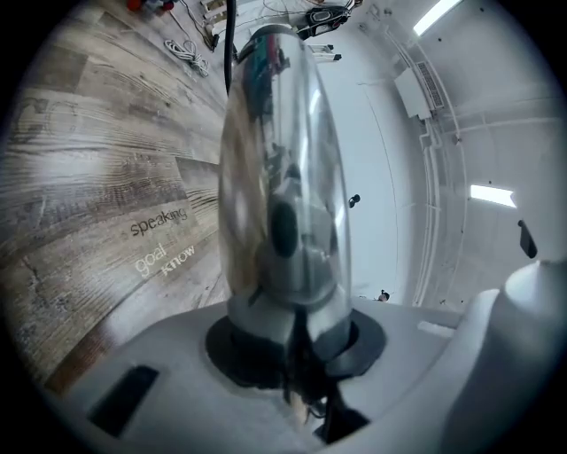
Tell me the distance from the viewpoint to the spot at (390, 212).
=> Its depth is about 7.7 feet.
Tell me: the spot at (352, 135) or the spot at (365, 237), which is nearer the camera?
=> The nearer one is the spot at (352, 135).
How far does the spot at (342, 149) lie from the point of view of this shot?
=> Roughly 6.7 feet from the viewpoint.
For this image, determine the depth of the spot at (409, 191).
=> Estimated at 7.2 feet.
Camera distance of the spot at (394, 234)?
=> It's about 8.2 feet away.
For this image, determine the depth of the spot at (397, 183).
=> I'd estimate 7.1 feet.
